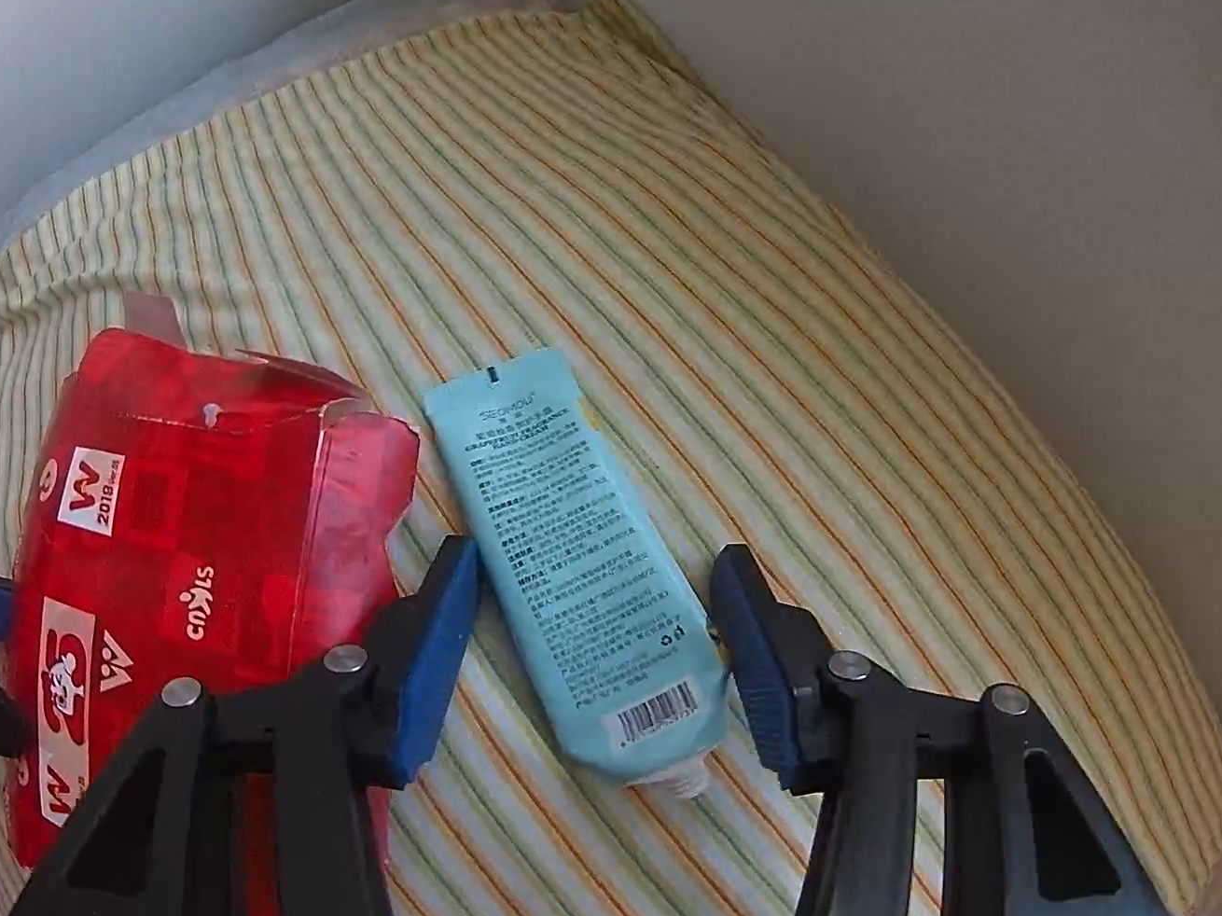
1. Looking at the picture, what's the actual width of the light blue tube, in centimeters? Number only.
3.4
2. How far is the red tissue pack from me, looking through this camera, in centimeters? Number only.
10.6
